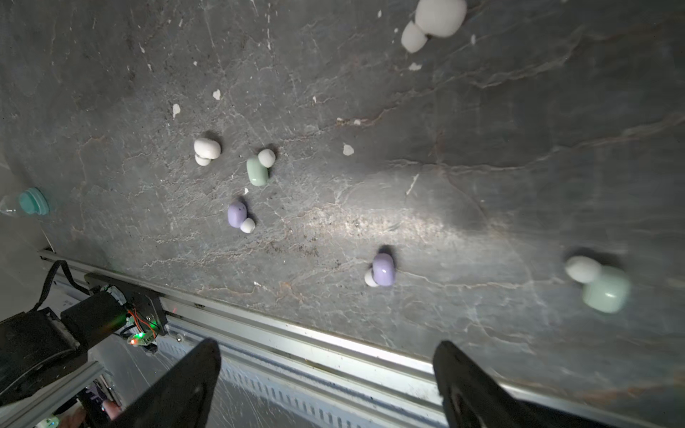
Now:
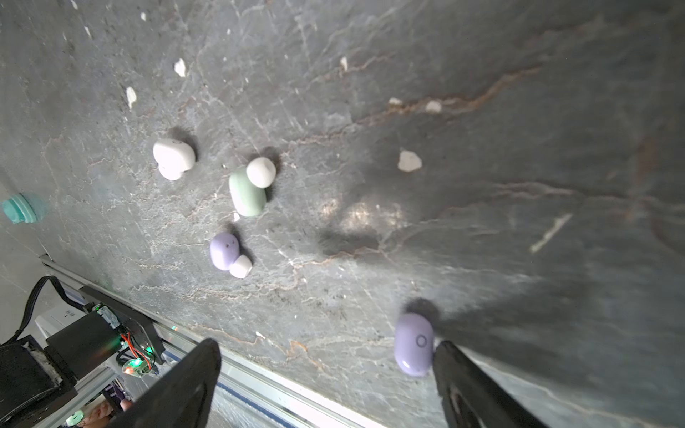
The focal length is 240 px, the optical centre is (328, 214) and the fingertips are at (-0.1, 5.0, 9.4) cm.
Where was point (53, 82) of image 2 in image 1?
[108, 97]
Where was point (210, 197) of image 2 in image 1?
[228, 178]
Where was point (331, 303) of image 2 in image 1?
[308, 245]
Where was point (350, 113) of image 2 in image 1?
[317, 125]
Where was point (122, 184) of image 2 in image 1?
[154, 173]
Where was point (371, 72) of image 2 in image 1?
[327, 104]
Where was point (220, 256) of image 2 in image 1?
[234, 216]
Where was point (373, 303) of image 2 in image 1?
[334, 240]
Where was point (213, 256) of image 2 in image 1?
[229, 218]
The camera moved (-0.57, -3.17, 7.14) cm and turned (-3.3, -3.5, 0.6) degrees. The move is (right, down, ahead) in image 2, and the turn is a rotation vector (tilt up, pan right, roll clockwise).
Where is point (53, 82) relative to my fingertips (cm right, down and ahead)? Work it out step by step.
Match in image 1: (108, 97)
Lens distortion: small
Without the rotation = (108, 97) rotated by (3.3, 3.5, -0.6) degrees = (127, 88)
Shift in x = 127 - 53 = 74 px
Pixels from centre = 127 - 328 = -201 px
Depth = (focal length * move right - pixels from centre * move ahead) / shift = (240 * (-0.57) - (-201) * 7.14) / 74 = (-136.8 - (-1435.14)) / 74 = 1298.34 / 74 = 17.5 cm
Right of the camera ≈ -20.1 cm
Down from the camera ≈ -9.0 cm
Offset = (right, down, depth) - fingertips = (-20.1, -9.0, 17.5) - (-0.1, 5.0, 9.4) = (-20.0, -14.0, 8.1) cm
Between the fingers? no
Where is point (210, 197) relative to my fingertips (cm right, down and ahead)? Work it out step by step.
Match in image 1: (228, 178)
Lens distortion: small
Without the rotation = (228, 178) rotated by (3.3, 3.5, -0.6) degrees = (243, 166)
Shift in x = 243 - 210 = 33 px
Pixels from centre = 243 - 328 = -85 px
Depth = (focal length * move right - pixels from centre * move ahead) / shift = (240 * (-0.57) - (-85) * 7.14) / 33 = (-136.8 - (-606.9)) / 33 = 470.1 / 33 = 14.2 cm
Right of the camera = (x - centre x) * depth / focal length = (210 - 328) * 14.2 / 240 = -7.0 cm
Down from the camera = (y - centre y) * depth / focal length = (197 - 214) * 14.2 / 240 = -1.0 cm
Offset = (right, down, depth) - fingertips = (-7.0, -1.0, 14.2) - (-0.1, 5.0, 9.4) = (-6.9, -6.0, 4.8) cm
Between the fingers? no
